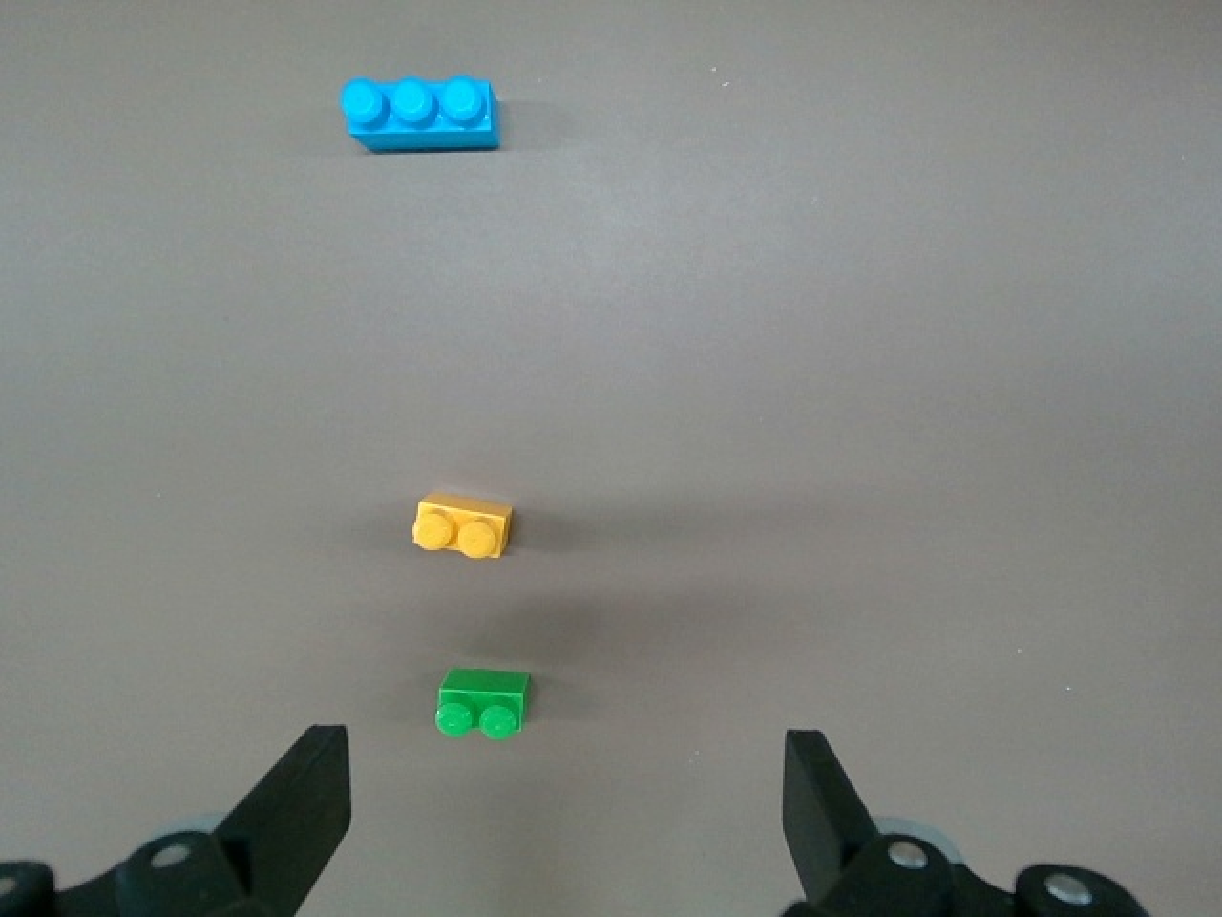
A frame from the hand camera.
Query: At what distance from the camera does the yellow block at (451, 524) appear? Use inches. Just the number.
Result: 20.5
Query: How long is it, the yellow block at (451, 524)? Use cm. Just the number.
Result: 6.3
